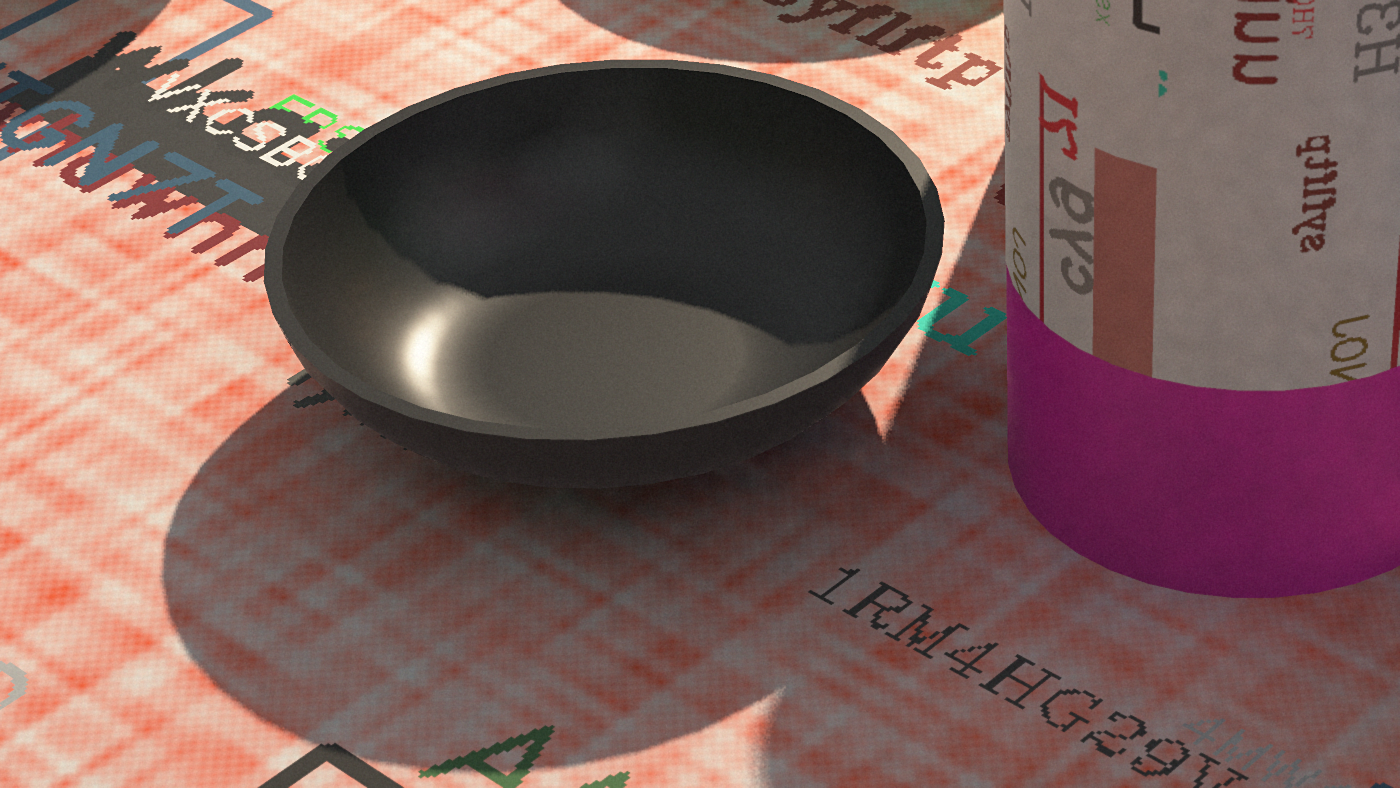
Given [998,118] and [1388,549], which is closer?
[1388,549]

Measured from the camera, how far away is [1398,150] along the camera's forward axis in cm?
50.1

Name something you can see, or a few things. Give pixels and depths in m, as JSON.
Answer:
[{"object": "bowl", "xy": [605, 269], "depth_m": 0.623}]

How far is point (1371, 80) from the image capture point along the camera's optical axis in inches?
19.39

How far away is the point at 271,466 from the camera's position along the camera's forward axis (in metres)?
0.59

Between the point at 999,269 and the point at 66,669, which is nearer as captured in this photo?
the point at 66,669

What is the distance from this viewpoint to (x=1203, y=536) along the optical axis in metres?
0.54

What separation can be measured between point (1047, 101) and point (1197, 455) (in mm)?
60

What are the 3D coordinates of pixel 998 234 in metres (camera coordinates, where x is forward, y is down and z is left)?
(0.632, -0.029, -0.054)

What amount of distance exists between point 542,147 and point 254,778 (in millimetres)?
151

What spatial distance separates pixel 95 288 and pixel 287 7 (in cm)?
10.2

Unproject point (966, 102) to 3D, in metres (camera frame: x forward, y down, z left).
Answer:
(0.668, -0.055, -0.051)

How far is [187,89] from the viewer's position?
0.69 m

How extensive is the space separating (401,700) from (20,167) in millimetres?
180

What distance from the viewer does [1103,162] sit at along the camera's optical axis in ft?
1.68

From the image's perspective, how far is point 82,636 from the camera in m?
0.56

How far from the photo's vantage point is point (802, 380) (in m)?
0.55

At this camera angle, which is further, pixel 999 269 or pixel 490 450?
pixel 999 269
